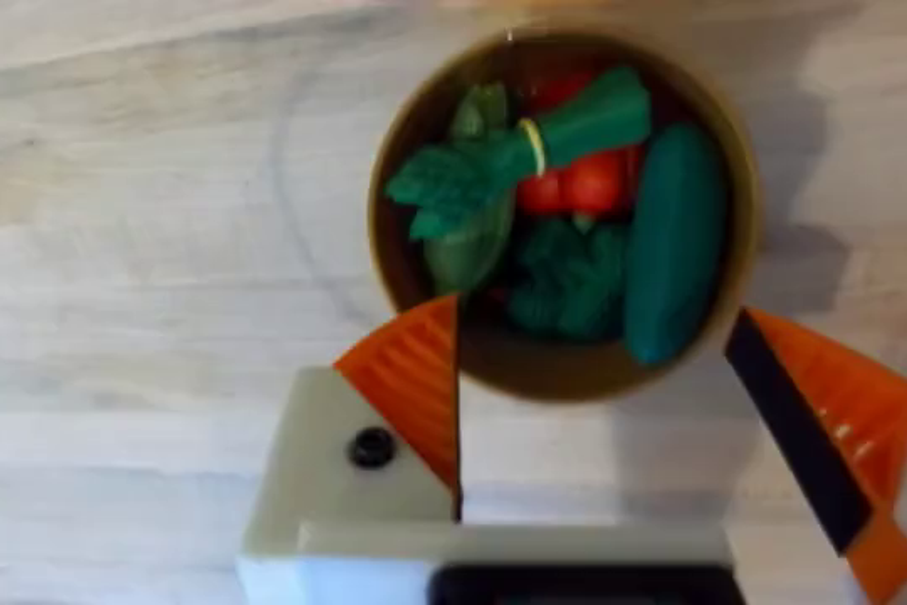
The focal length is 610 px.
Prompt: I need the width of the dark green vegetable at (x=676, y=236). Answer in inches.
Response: 1.2in.

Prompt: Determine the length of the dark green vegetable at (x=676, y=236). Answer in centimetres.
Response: 8.5cm.

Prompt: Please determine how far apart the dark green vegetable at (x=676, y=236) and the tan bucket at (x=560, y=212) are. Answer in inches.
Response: 2.0in.

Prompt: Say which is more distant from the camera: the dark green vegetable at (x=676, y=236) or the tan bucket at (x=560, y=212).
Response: The tan bucket.

